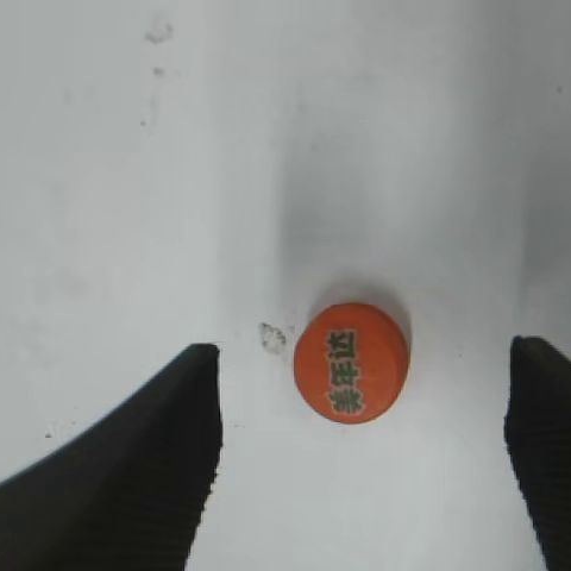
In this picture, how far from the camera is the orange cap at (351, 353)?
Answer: Relative to the camera, the orange cap at (351, 353) sits at a depth of 14.2 centimetres.
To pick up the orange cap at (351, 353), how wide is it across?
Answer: For the orange cap at (351, 353), the width is 2.9 centimetres.
